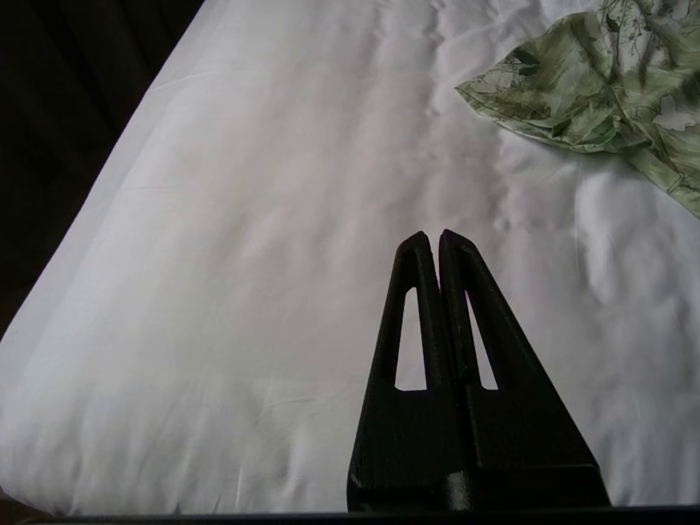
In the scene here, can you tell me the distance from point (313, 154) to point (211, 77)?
0.15 m

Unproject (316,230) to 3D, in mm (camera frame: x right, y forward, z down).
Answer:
(-25, 361, -24)

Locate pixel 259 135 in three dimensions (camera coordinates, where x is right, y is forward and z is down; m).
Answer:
(-0.078, 0.424, -0.111)

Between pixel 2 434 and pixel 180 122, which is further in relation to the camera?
pixel 180 122

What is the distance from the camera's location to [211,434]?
0.29 m

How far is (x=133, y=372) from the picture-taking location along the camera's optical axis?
31.1cm

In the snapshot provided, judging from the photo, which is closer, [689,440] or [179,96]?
[689,440]

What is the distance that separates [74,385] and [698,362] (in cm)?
39.8

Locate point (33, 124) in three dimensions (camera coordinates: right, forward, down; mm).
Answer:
(-713, 1138, -312)

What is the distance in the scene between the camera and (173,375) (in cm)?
30.9

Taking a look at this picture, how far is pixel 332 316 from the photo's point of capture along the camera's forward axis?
321mm

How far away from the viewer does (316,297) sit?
32.9cm

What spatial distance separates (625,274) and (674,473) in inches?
5.30

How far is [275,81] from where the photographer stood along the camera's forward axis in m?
0.47

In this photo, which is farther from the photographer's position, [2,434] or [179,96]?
[179,96]

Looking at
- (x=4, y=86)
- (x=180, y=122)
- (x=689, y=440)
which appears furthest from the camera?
(x=4, y=86)

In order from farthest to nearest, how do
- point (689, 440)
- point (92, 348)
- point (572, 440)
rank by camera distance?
point (92, 348)
point (689, 440)
point (572, 440)

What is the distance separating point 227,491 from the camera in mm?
269

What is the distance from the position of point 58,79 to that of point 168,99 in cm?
95.6

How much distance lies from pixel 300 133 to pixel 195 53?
0.17 m

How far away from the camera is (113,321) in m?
0.33

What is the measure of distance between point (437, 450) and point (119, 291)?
1.066 feet

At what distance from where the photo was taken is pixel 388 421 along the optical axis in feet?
0.26
